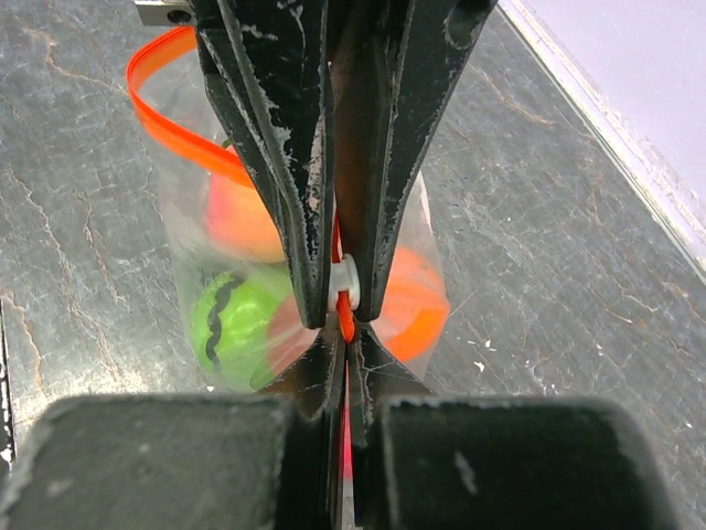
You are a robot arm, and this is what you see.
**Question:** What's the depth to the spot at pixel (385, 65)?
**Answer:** 82 mm or so.

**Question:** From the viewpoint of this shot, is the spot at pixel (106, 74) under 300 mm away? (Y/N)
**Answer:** N

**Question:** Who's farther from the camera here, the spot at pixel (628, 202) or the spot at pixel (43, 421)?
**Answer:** Farther: the spot at pixel (628, 202)

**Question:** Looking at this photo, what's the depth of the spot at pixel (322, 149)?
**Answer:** The depth is 85 mm.

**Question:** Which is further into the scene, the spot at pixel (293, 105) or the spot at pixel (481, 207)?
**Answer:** It's the spot at pixel (481, 207).

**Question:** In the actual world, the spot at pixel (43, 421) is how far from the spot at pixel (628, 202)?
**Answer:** Around 656 mm, point to point.

